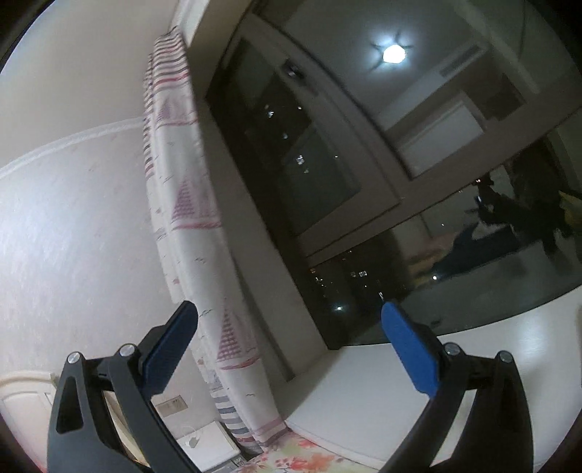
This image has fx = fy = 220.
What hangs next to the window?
A patterned curtain
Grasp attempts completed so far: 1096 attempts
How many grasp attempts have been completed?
1096 grasp attempts have been completed so far.
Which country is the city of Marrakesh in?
Morocco
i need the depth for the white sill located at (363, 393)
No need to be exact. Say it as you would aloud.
Forty-nine centimetres
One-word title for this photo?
Window
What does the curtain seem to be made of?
Fabric
